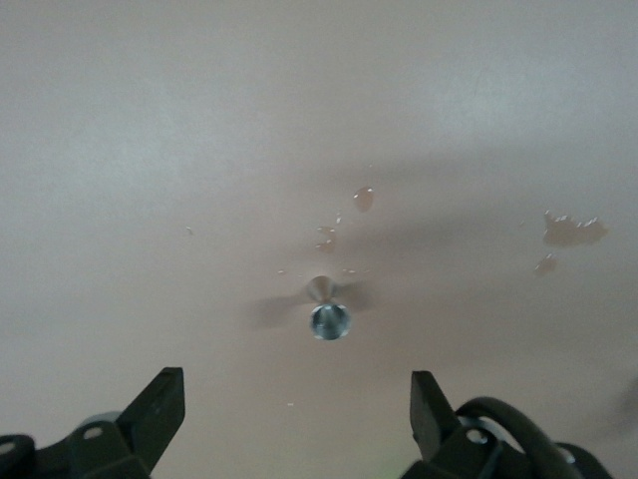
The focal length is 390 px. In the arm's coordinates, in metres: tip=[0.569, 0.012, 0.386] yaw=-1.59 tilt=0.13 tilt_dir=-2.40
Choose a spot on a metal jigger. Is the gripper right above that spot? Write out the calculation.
Metal jigger: pixel (328, 317)
Spot straight below the gripper: (289, 238)
Gap right in the picture ≈ 0.043 m
Gap up in the picture ≈ -0.082 m
Picture right, in the arm's axes = (cos(yaw), sin(yaw)) = (cos(-1.59), sin(-1.59)) = (-0.019, -1.000)
Picture up, in the arm's axes = (-sin(yaw), cos(yaw)) = (1.000, -0.019)
Move = gap right × picture right + gap up × picture up = 0.043 × (-0.019, -1.000) + (-0.082) × (1.000, -0.019) = (-0.083, -0.041) m
Goal = tip + move = (0.569, 0.012) + (-0.083, -0.041) = (0.486, -0.029) m
Length of the move = √((-0.083)² + (-0.041)²) = 0.093 m
Lined up (within 0.02 m)? 0.093 ≥ 0.02, so no
